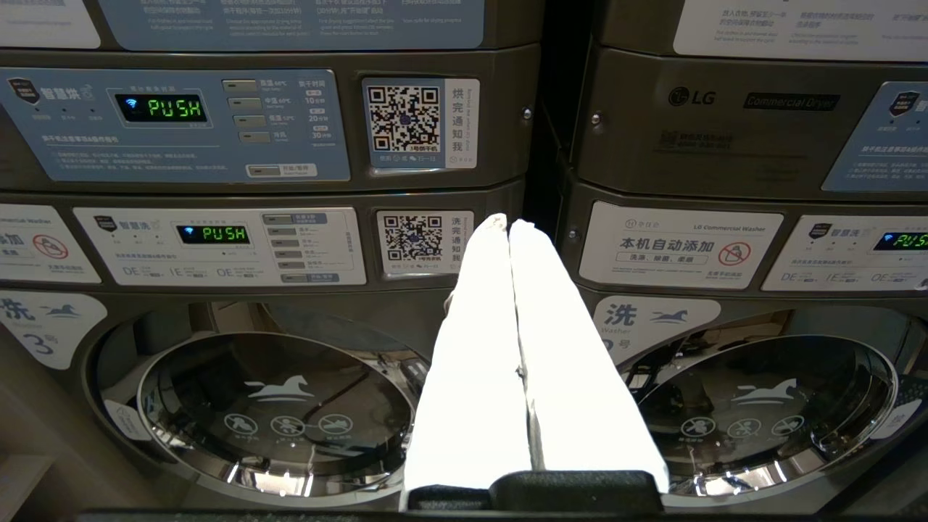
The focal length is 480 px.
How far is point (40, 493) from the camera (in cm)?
92.6
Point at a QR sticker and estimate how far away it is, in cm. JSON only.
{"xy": [404, 106], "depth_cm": 41.2}
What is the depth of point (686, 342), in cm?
62.9
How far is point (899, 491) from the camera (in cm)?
91.9
